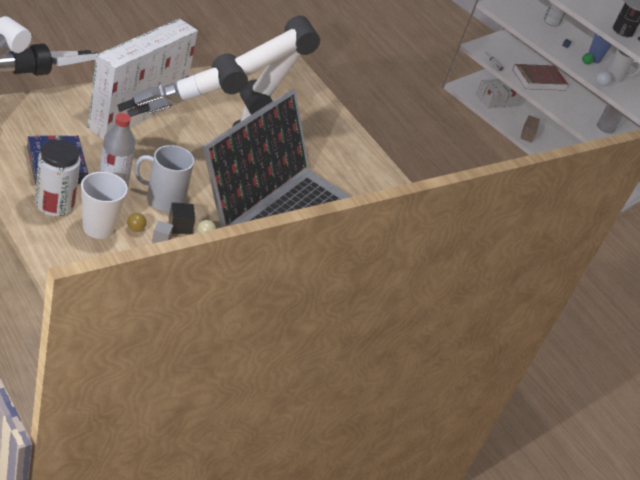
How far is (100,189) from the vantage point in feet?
6.95

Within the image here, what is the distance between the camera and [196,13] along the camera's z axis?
12.992ft

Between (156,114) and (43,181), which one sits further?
(156,114)

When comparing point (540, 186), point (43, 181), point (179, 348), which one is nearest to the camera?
point (179, 348)

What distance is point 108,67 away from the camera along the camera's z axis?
7.296ft

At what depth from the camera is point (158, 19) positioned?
3.87 m

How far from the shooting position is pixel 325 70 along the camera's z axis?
3.90 m

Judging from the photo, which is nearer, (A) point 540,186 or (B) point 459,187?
(B) point 459,187

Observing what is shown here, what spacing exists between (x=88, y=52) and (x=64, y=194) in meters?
0.49

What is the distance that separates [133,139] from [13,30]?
323mm

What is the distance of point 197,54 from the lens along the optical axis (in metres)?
3.76

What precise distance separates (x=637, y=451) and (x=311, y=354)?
1509 mm

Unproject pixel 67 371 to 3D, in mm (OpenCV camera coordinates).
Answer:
(-341, 178, 1411)

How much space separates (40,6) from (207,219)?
1858 millimetres

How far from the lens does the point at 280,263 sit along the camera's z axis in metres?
1.50

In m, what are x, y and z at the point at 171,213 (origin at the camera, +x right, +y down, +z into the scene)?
(-0.309, -0.055, 2.173)

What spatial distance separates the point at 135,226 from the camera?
2134 millimetres

